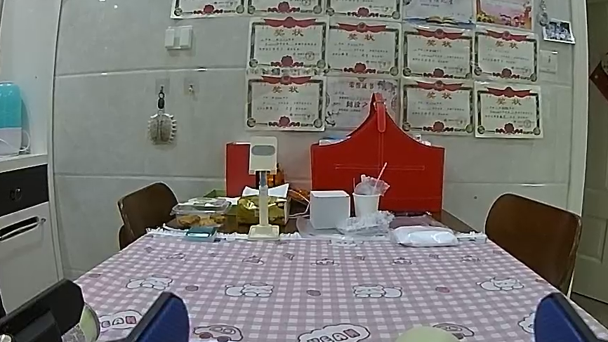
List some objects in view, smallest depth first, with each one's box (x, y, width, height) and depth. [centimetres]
- brown wooden chair: [485, 194, 96, 97], 98.0 cm
- white box: [310, 190, 41, 40], 111.3 cm
- white paper cup: [352, 192, 29, 26], 113.6 cm
- brown wooden chair: [117, 182, 61, 67], 114.1 cm
- red gift box: [310, 93, 134, 120], 132.9 cm
- red gift box: [225, 143, 31, 54], 133.3 cm

